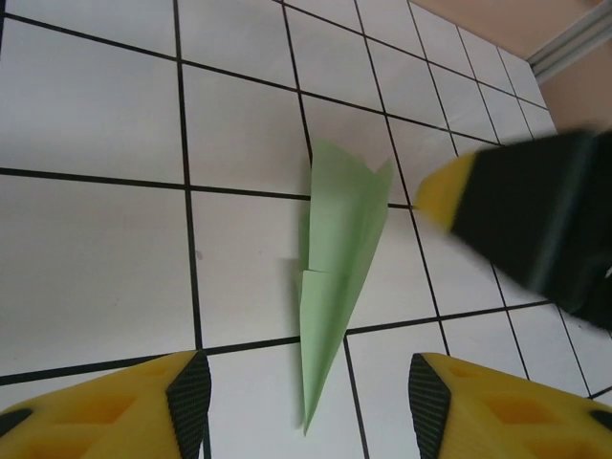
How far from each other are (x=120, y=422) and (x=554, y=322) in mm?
458

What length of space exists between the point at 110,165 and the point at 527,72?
67.1cm

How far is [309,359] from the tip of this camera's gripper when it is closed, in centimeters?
15.2

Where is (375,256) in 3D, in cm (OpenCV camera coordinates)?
(5.6, 2.0, 29.9)

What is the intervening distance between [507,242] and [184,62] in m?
0.243

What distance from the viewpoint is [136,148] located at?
0.228 metres

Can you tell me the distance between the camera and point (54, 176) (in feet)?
0.654

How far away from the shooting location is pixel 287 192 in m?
0.276

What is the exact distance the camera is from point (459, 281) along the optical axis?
0.342 metres

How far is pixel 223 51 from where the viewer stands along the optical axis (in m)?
0.291

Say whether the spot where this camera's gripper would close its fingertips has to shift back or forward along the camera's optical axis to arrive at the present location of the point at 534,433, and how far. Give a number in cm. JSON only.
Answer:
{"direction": "back", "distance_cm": 3.6}

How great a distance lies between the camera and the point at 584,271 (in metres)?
0.119

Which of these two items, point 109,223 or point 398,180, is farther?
point 398,180

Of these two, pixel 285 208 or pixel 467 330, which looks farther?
pixel 467 330

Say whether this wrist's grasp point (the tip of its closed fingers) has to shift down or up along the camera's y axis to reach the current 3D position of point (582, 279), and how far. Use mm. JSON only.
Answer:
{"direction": "up", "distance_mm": 19}

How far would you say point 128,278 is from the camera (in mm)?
201

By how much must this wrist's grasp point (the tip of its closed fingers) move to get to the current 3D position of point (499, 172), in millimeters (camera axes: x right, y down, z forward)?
(69, -56, 42)

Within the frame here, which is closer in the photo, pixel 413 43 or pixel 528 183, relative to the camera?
pixel 528 183

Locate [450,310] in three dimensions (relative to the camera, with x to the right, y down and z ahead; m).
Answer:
(0.126, 0.067, 0.323)

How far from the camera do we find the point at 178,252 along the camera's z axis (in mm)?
219

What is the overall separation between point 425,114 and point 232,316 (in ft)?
1.025

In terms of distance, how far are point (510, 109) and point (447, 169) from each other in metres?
0.472

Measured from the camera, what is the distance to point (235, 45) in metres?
0.300

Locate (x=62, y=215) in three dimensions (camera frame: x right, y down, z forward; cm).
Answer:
(-12.5, -0.8, 19.5)

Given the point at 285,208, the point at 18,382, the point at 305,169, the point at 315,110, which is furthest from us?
the point at 315,110

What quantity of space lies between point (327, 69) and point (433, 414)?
1.088 feet

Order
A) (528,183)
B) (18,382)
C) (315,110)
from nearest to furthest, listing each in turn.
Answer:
(528,183)
(18,382)
(315,110)
